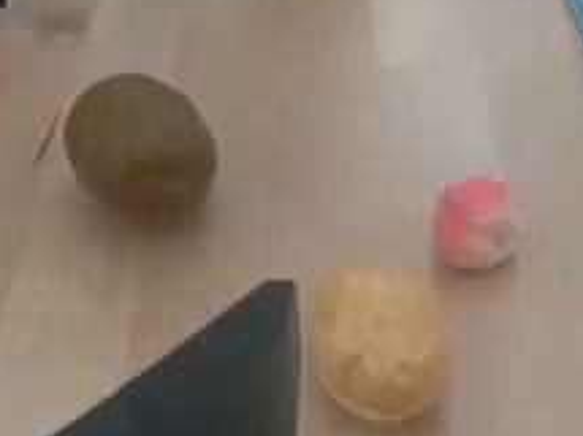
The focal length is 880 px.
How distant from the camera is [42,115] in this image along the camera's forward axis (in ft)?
1.329

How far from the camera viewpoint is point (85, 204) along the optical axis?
1.195 ft

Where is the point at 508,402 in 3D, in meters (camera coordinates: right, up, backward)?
(0.071, -0.060, -0.283)

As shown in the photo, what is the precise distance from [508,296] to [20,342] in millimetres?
173

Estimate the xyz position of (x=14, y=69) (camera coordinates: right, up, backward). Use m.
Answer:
(-0.130, 0.071, -0.431)

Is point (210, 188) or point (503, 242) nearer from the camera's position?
point (503, 242)

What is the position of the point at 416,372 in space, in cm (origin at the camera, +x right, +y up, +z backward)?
(3.7, -4.5, -26.0)

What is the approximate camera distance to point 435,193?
34.9cm

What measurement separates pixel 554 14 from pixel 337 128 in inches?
5.20

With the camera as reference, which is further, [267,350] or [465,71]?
[465,71]

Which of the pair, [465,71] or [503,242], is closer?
[503,242]

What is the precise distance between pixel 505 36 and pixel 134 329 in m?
0.223

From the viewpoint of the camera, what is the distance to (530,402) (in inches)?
11.12

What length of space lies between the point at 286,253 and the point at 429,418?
87mm

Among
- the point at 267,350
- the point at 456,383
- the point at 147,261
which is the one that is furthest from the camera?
the point at 147,261

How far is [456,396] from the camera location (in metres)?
0.287

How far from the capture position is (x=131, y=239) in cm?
34.9

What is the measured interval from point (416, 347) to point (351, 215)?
0.094 m

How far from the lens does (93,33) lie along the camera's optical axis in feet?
1.460

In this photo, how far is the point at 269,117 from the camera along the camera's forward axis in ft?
1.281

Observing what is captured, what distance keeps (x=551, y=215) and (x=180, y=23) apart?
21.4 cm

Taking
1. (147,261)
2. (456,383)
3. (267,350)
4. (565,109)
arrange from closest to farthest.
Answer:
(267,350) < (456,383) < (147,261) < (565,109)

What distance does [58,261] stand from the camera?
1.132 ft
